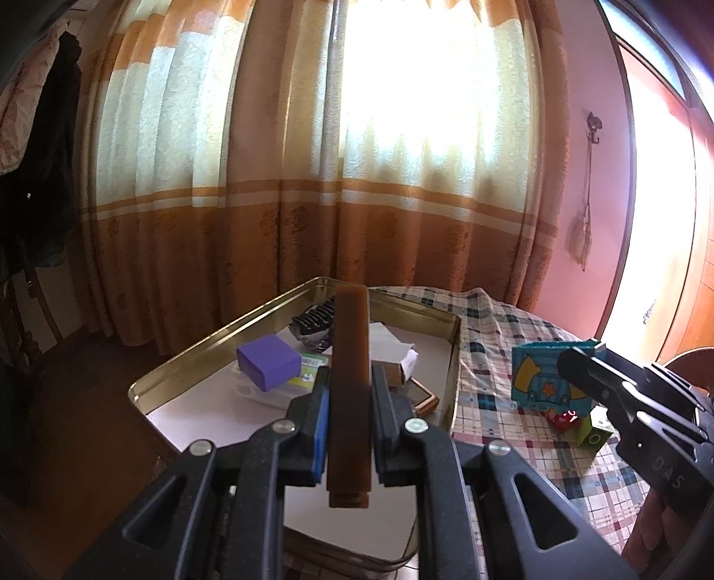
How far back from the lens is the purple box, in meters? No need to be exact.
0.19 meters
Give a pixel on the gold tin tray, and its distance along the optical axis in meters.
(420, 308), 0.33 meters
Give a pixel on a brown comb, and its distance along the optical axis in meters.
I don't see the brown comb anywhere in the frame.
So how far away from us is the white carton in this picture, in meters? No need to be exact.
0.23 meters
